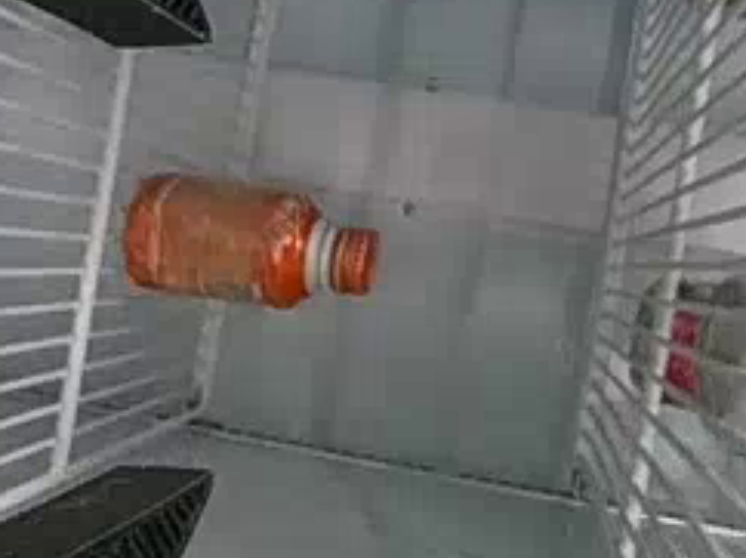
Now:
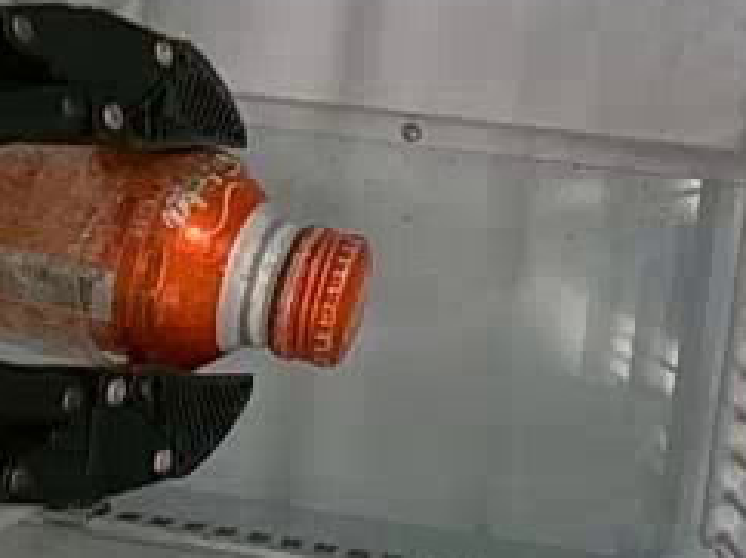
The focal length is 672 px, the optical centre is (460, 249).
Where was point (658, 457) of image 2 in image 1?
[550, 412]
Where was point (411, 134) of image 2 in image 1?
[411, 211]
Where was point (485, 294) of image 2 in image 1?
[451, 309]
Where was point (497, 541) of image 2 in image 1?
[452, 458]
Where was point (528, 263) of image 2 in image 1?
[477, 292]
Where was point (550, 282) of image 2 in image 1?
[489, 303]
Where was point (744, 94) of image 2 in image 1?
[604, 198]
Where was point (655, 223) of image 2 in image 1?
[552, 271]
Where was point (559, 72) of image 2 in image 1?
[498, 181]
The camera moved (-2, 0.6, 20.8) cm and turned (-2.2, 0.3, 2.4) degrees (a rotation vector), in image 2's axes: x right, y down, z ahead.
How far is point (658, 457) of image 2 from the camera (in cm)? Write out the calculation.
In image 1: (550, 412)
Lens distortion: small
With the camera's turn undone = (550, 412) rotated by (2.2, -0.3, -2.4) degrees = (552, 381)
Parallax in x = 552 − 658 = -106 px
Pixels from centre = 552 − 460 = 92 px
Depth = (focal length × move right − pixels from centre × move ahead) ÷ parallax = (672 × (-2) − 92 × 20.8) ÷ (-106) = (-1344 − 1913.6) ÷ (-106) = -3257.6 ÷ (-106) = 30.7 cm
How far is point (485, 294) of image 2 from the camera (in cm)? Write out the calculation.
In image 1: (451, 309)
Lens distortion: small
With the camera's turn undone = (451, 309) rotated by (2.2, -0.3, -2.4) degrees = (449, 283)
Parallax in x = 449 − 485 = -36 px
Pixels from centre = 449 − 460 = -11 px
Depth = (focal length × move right − pixels from centre × move ahead) ÷ parallax = (672 × (-2) − (-11) × 20.8) ÷ (-36) = (-1344 − (-228.8)) ÷ (-36) = -1115.2 ÷ (-36) = 31.0 cm
